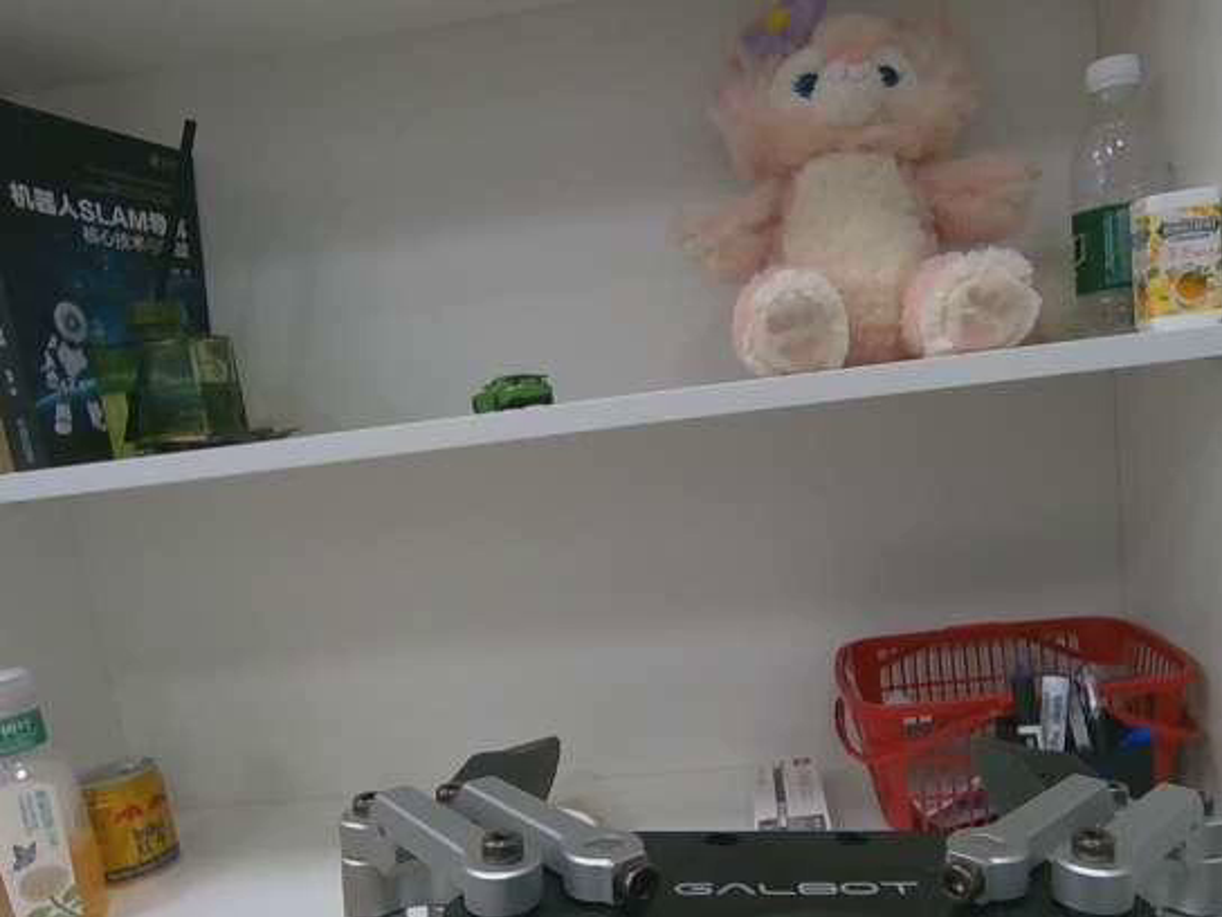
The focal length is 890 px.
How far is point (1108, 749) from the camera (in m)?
0.526
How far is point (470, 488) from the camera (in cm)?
79.6
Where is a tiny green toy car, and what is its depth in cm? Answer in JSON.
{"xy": [517, 392], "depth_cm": 58.2}
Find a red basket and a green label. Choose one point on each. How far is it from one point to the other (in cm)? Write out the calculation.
Red basket: at (926, 787), depth ~ 62.8 cm
Green label: at (1101, 230), depth ~ 58.0 cm
Offset across the image ~ 39.5 cm
Depth offset = 62.8 - 58.0 = 4.8 cm
Distance = sqrt(offset across the image**2 + depth offset**2) = sqrt(39.5**2 + 4.8**2) = 39.8 cm
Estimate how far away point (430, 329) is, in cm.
77.2
